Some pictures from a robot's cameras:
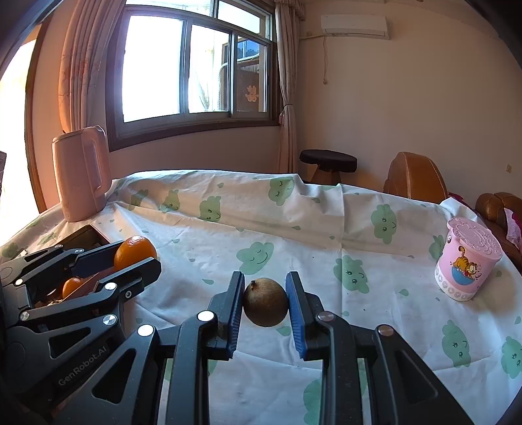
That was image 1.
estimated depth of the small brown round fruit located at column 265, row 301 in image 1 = 97 millimeters.
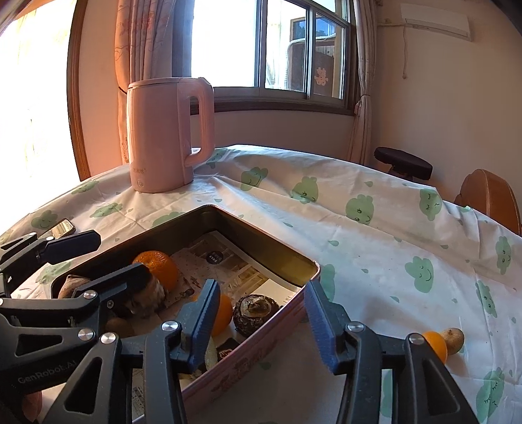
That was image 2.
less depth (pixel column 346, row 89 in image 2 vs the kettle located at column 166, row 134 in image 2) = The kettle located at column 166, row 134 in image 2.
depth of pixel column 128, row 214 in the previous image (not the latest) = 345 millimeters.
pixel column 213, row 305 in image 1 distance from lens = 88 millimeters.
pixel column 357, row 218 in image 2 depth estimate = 304 millimeters.
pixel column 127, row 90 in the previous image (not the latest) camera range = 907 millimeters.
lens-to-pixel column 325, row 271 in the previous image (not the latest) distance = 226 millimeters.
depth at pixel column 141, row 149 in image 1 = 1075 millimeters.
